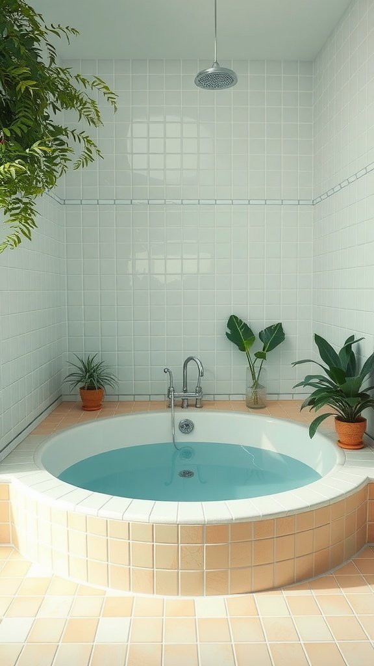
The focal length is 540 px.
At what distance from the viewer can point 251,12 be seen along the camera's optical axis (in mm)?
3295

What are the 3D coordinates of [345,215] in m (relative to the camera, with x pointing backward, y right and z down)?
(-3.36, 1.00, -0.73)

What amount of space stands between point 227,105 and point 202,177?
1.82 feet

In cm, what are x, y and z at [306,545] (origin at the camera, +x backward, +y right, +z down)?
(-219, 49, 87)

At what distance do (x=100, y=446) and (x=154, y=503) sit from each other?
135 cm

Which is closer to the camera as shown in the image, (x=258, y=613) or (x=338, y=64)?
(x=258, y=613)

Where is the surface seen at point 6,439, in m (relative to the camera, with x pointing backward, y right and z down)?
(-2.87, -0.97, 0.57)

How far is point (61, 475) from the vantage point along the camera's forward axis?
314cm

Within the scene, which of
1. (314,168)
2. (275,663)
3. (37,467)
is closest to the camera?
(275,663)

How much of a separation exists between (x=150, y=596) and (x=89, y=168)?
3.02 metres

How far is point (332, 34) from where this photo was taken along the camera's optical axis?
3.53m

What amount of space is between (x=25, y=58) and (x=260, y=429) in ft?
8.33

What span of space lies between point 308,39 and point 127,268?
2.02 meters

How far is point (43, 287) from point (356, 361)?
206 centimetres

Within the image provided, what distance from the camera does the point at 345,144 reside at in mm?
3355

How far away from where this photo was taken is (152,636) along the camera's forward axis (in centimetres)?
185

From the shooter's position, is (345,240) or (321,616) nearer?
(321,616)

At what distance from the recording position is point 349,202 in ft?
10.8

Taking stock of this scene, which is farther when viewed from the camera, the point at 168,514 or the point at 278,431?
the point at 278,431

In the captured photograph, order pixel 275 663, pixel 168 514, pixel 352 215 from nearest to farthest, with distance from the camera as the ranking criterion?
pixel 275 663 < pixel 168 514 < pixel 352 215

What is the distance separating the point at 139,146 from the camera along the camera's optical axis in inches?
157

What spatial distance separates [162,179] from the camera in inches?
158

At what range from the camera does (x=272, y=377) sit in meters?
4.14
